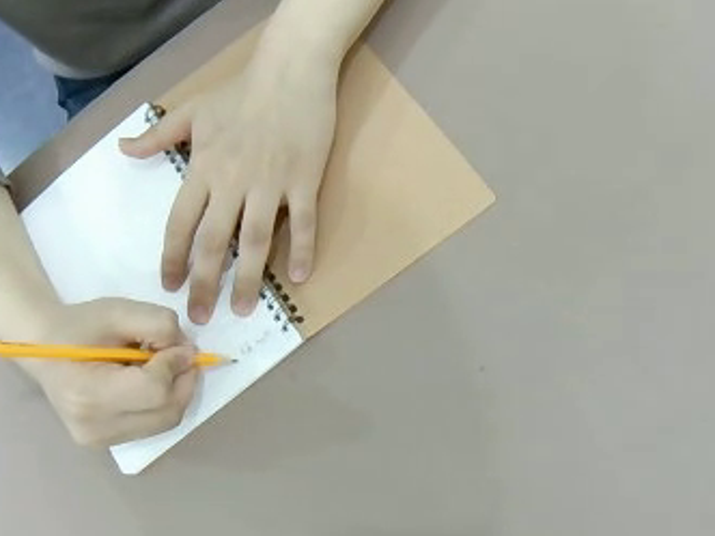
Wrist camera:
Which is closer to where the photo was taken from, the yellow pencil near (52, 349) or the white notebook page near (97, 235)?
The yellow pencil.
